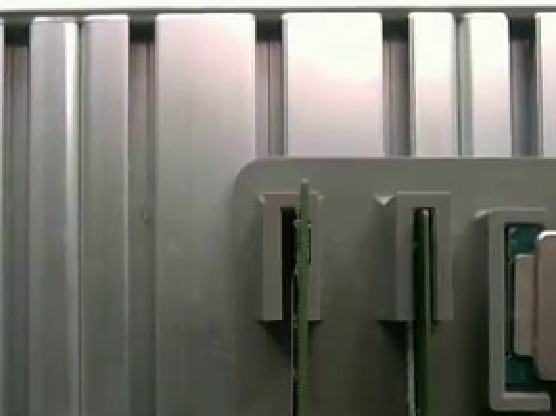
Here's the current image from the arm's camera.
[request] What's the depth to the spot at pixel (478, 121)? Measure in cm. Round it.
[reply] 24
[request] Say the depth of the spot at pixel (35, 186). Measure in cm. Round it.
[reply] 24
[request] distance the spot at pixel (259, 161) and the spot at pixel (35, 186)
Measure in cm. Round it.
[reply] 7
